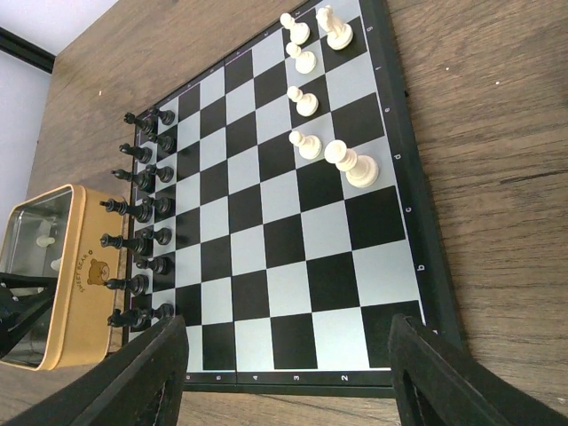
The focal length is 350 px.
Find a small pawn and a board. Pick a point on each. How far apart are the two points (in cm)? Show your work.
Small pawn: pixel (304, 58), depth: about 24.6 cm
Board: pixel (298, 262), depth: about 22.1 cm
Gap across the image: about 14.2 cm
Depth gap = 24.6 - 22.1 = 2.5 cm
Total distance = sqrt(gap across the image^2 + depth gap^2) = sqrt(14.2^2 + 2.5^2) = 14.4 cm
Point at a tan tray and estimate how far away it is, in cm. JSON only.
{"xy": [48, 212], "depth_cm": 45.7}
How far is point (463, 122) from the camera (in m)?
0.196
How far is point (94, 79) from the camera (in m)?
0.529
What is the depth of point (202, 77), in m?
0.329
